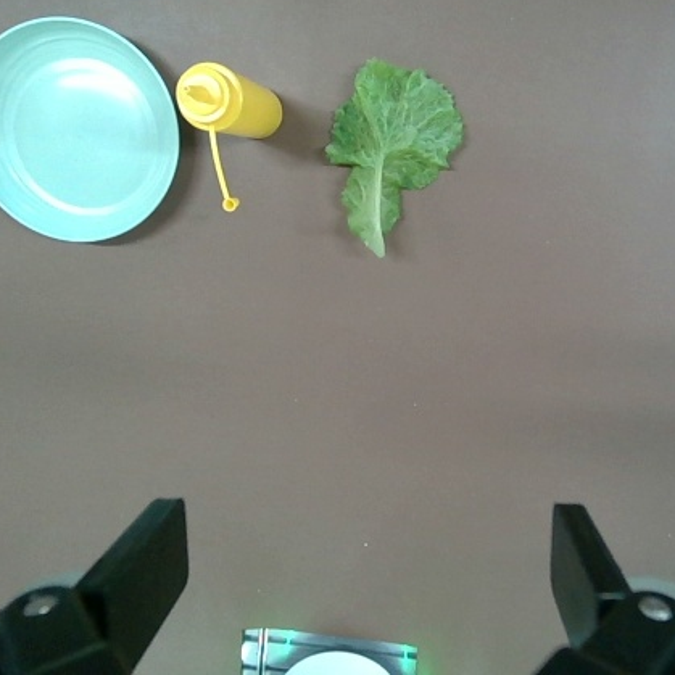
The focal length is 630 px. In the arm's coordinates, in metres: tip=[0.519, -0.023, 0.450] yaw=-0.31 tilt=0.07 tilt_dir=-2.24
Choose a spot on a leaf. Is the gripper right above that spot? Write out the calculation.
Leaf: at (397, 136)
Where the gripper would land: (411, 268)
Error right in the picture ≈ -0.012 m
Error up in the picture ≈ 0.124 m
Picture right, in the arm's axes = (cos(yaw), sin(yaw)) = (cos(-0.31), sin(-0.31)) = (0.952, -0.305)
Picture up, in the arm's axes = (-sin(yaw), cos(yaw)) = (0.305, 0.952)
Move = error right × picture right + error up × picture up = -0.012 × (0.952, -0.305) + 0.124 × (0.305, 0.952) = (0.026, 0.122) m
New position = tip + move = (0.519, -0.023) + (0.026, 0.122) = (0.545, 0.099) m
Distance to move = √(0.026² + 0.122²) = 0.125 m
Lined up (within 0.02 m)? 0.125 ≥ 0.02, so no
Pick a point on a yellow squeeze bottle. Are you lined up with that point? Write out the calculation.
Yellow squeeze bottle: at (216, 99)
Where the gripper would land: (411, 268)
Error right in the picture ≈ -0.131 m
Error up in the picture ≈ 0.144 m
Picture right, in the arm's axes = (cos(yaw), sin(yaw)) = (cos(-0.31), sin(-0.31)) = (0.952, -0.305)
Picture up, in the arm's axes = (-sin(yaw), cos(yaw)) = (0.305, 0.952)
Move = error right × picture right + error up × picture up = -0.131 × (0.952, -0.305) + 0.144 × (0.305, 0.952) = (-0.081, 0.177) m
New position = tip + move = (0.519, -0.023) + (-0.081, 0.177) = (0.438, 0.154) m
Distance to move = √((-0.081)² + 0.177²) = 0.195 m
Lined up (within 0.02 m)? 0.195 ≥ 0.02, so no
